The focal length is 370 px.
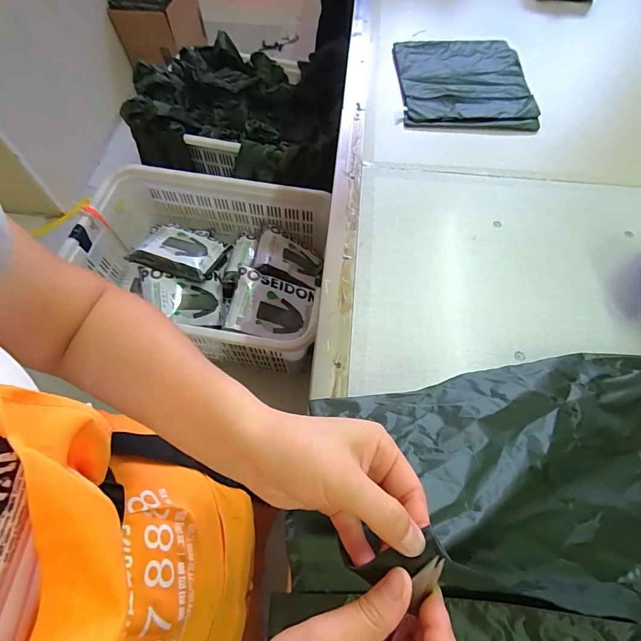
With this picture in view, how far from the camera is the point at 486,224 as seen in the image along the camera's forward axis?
2.061ft

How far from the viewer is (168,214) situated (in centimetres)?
137.2

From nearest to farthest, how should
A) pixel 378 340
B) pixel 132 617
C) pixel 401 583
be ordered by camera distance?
pixel 401 583, pixel 132 617, pixel 378 340

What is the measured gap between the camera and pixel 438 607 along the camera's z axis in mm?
185

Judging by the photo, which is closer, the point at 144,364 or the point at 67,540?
the point at 67,540

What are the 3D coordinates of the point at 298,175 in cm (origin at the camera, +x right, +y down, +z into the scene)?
(-7.5, -49.5, 127.0)

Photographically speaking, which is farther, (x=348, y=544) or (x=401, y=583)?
(x=348, y=544)

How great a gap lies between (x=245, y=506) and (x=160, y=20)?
2160 millimetres

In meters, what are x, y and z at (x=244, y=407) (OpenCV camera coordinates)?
(-0.046, 0.053, 0.227)

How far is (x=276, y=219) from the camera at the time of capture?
1.332 m

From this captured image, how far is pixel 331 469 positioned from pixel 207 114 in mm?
1684

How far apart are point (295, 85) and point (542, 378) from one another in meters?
1.576

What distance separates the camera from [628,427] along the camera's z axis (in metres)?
0.419

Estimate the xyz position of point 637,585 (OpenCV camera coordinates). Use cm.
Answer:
(31.9, 26.6, 37.3)

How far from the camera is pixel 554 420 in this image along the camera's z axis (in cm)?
35.3

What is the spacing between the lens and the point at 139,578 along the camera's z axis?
0.272 meters

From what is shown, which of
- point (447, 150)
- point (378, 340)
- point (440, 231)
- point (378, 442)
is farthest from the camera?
point (447, 150)

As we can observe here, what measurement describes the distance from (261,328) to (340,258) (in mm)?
583

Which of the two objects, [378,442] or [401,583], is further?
[378,442]

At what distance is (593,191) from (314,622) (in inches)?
31.47

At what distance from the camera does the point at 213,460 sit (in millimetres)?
237

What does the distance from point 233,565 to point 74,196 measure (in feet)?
6.158

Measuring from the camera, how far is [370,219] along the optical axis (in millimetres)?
632
